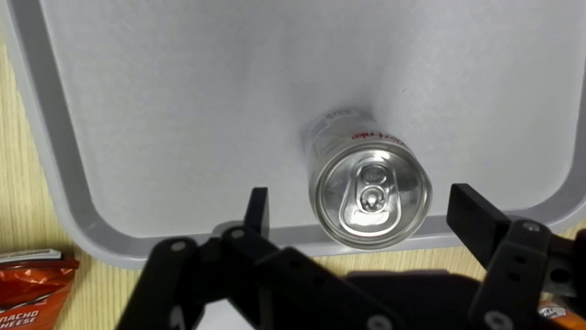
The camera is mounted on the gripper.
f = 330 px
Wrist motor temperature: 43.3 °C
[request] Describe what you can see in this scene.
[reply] A silver drink can stands on a grey tray, which rests on a light wood-grain surface. Dark gripper fingers reach in from the bottom of the view. A red packet with the words "nacho cheese" is partly visible at the lower left, and a bit of orange packaging shows at the lower right.
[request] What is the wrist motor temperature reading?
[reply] 43.3 °C
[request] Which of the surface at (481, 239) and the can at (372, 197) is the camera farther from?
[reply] can at (372, 197)
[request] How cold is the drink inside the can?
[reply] I can't tell the drink's temperature from a photo.
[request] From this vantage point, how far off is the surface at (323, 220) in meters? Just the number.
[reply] 0.158
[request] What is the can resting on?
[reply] The can is resting on the grey tray.
